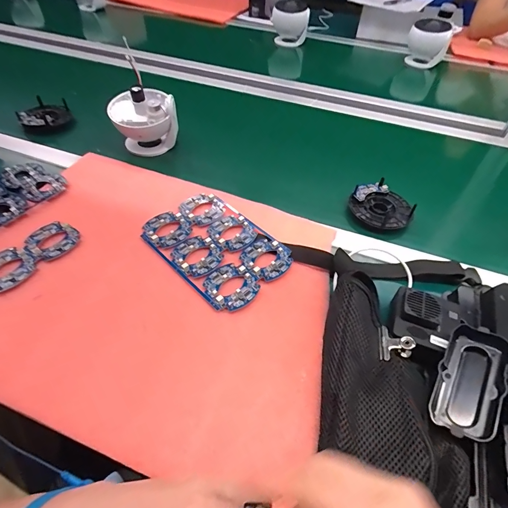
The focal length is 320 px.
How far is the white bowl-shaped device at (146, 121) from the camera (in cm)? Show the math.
Edges: (106, 113), (176, 113)
Real size ~ 13.8 cm
Size in the image = 176 - 106 = 70 px
Distance from the camera = focal length * real size / size in the image = 320 * 13.8 / 70 = 63.1 cm
